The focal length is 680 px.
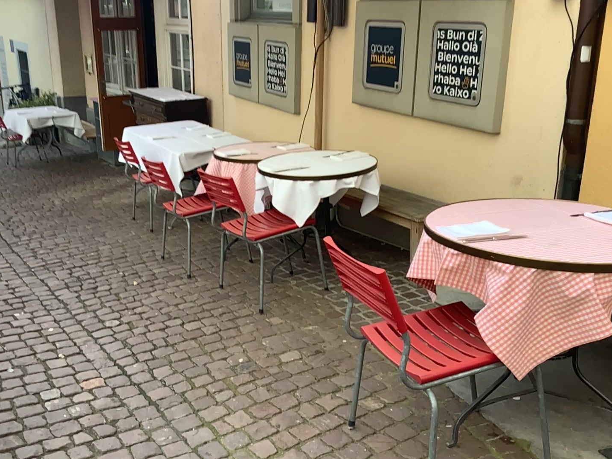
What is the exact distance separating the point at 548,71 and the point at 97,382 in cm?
264

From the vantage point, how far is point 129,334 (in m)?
3.49

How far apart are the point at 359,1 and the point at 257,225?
201 centimetres

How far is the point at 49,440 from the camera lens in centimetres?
249

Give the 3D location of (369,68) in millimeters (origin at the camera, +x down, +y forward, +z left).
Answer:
(-1126, 4815, -441)

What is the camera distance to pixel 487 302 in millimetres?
2070

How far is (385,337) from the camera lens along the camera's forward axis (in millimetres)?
2232

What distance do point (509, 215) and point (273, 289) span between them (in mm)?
1861

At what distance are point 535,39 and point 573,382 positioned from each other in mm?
1741

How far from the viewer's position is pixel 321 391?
2.81 meters

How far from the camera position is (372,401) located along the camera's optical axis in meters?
2.69

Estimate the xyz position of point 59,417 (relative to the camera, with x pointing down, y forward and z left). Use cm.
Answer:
(75, 265, 98)

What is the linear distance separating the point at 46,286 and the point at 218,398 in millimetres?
1998

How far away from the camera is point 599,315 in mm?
2003

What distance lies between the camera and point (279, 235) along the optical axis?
3.86m

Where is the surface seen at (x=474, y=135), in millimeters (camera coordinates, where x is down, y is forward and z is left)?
(-539, 3997, -970)

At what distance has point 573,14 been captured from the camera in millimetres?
3227

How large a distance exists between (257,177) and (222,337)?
1.00 meters

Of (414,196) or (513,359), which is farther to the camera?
(414,196)
